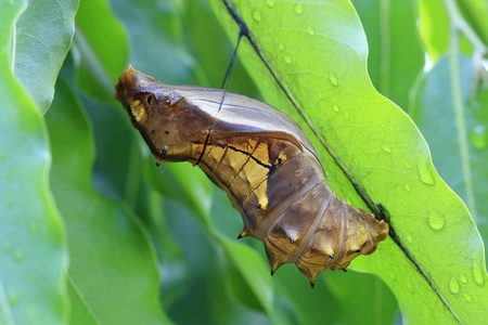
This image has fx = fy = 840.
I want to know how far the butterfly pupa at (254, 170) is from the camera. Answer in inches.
about 3.1 inches
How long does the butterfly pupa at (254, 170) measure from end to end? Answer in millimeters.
about 29 millimeters
